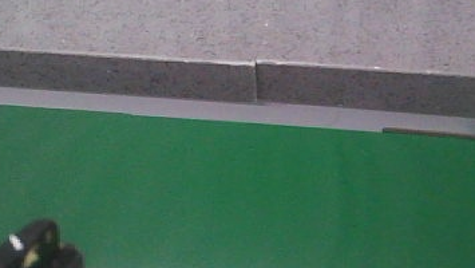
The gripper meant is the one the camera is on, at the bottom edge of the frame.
How far does the green conveyor belt @ (383, 217) lie from the point of view of this shot (centimeters)? A rough figure will do. Spell it out. forty-two centimetres
The green conveyor belt @ (383, 217) is on the left or the right of the end effector? right
